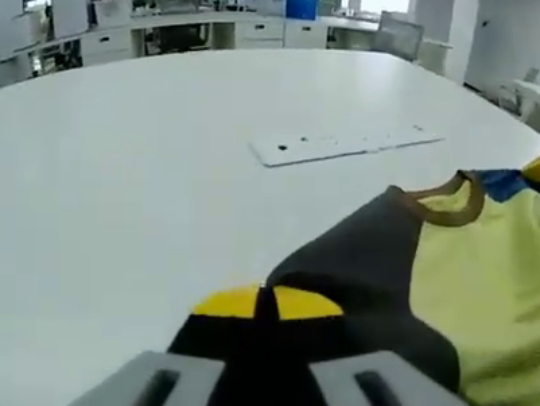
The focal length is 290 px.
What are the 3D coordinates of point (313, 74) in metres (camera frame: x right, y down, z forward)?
(0.097, -0.280, 0.578)

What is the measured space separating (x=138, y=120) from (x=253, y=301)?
1.126 feet

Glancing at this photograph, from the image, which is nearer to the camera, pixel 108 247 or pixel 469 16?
pixel 108 247

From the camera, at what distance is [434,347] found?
0.13 m

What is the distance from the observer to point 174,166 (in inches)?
10.96

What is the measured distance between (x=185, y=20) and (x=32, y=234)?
2139mm

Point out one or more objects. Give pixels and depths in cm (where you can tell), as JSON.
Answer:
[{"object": "white table", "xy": [89, 174], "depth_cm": 25.7}, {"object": "shirt", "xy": [505, 297]}, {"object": "dark grey sleeve", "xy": [357, 255], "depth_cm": 19.4}, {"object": "flat white strip", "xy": [345, 143], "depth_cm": 33.8}, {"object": "brown collar", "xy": [447, 204], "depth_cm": 24.8}]

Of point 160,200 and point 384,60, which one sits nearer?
point 160,200

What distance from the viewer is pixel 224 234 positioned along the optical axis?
0.22 meters

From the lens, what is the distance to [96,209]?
0.724 feet

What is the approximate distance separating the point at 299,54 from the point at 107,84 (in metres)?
0.53

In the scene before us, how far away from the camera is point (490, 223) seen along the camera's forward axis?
8.89 inches

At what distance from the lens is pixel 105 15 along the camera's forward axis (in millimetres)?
1474

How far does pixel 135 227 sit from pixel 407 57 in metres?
2.67

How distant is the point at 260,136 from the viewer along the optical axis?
337 mm

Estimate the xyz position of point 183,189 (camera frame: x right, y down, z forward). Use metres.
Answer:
(-0.079, -0.011, 0.253)

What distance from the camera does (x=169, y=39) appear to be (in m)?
2.49

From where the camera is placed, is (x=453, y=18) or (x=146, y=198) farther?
(x=453, y=18)
